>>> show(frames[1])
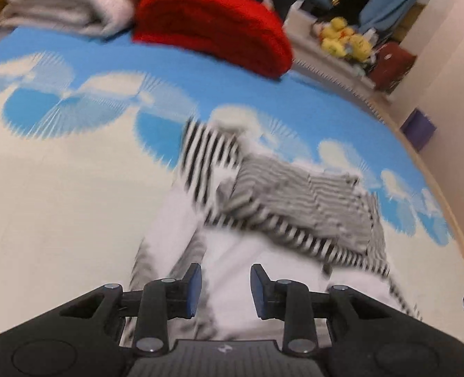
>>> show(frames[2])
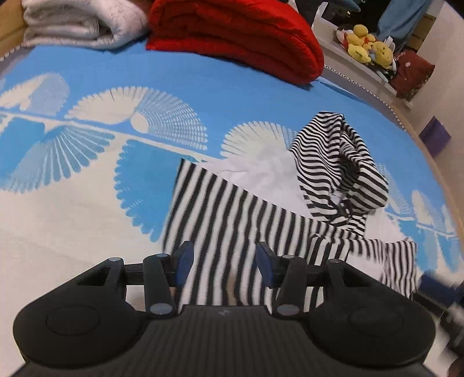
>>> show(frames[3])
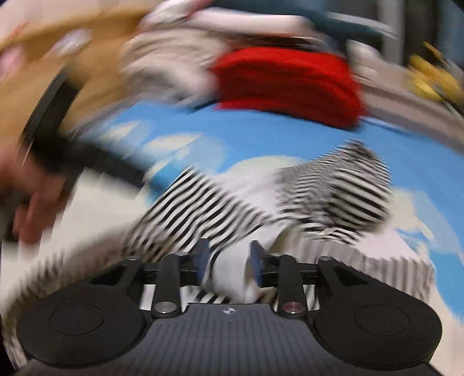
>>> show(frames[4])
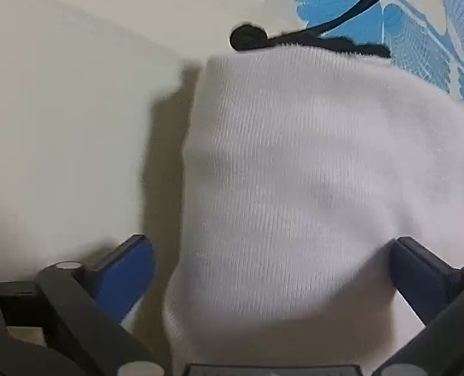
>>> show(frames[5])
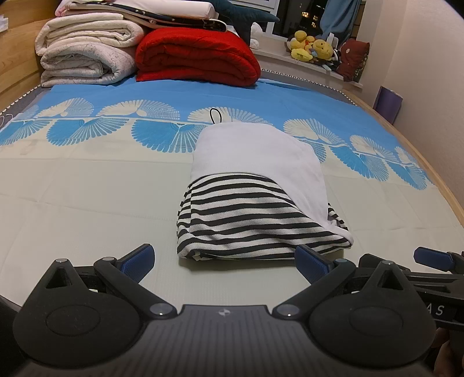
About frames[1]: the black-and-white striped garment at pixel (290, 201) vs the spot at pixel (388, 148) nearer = the black-and-white striped garment at pixel (290, 201)
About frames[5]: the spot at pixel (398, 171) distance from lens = 64 centimeters
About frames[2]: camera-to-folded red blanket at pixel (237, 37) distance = 51 centimeters
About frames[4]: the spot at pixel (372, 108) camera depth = 15 centimeters
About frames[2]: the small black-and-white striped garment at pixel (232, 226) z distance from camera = 27 centimeters
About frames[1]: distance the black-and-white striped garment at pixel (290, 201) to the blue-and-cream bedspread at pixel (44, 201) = 36 centimeters
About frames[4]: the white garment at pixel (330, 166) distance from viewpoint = 15 centimeters
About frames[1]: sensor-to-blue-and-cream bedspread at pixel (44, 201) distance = 28 centimeters
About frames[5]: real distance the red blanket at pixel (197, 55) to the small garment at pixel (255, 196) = 78 centimeters
